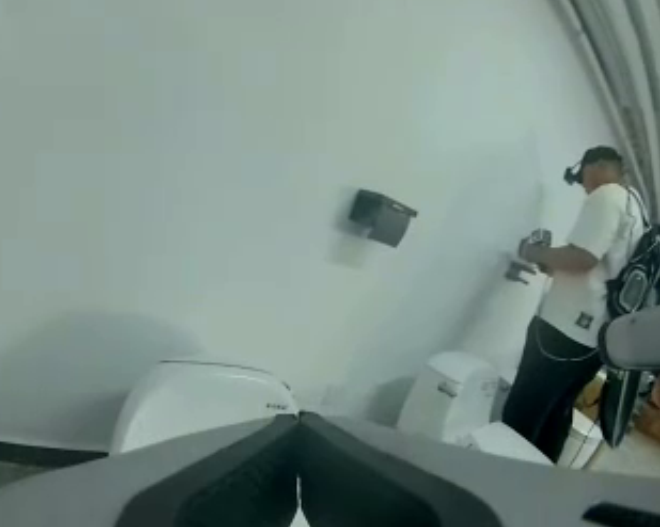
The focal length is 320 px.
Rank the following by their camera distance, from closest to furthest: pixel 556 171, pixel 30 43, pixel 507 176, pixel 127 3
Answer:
pixel 30 43
pixel 127 3
pixel 507 176
pixel 556 171

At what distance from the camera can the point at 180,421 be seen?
0.57 meters

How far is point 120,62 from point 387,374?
1402 millimetres

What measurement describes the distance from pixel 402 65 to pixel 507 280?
4.179 ft

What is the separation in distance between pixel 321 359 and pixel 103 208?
830mm

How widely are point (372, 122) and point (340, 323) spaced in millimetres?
654

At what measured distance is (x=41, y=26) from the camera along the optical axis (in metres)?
0.40

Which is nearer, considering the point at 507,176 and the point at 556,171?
the point at 507,176

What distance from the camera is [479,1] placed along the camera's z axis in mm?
989

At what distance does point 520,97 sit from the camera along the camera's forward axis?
50.16 inches

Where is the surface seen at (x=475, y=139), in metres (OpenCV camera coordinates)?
(0.573, -0.477, 1.180)

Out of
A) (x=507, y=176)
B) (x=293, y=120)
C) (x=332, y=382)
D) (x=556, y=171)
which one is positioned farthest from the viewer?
(x=556, y=171)

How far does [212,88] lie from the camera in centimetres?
64.7

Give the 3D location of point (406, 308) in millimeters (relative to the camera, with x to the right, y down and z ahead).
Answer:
(304, 176, 1266)

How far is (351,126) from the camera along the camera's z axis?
0.88 metres

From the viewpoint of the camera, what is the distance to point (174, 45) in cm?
56.9

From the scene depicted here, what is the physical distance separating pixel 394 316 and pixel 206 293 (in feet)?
2.40

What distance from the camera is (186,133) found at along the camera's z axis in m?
0.65

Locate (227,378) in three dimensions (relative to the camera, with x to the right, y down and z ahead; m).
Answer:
(-0.208, 0.242, 0.626)

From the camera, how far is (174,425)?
557 mm

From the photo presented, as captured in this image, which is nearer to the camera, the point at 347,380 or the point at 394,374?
the point at 347,380

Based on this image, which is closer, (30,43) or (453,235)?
(30,43)

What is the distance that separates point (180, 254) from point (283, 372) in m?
0.53
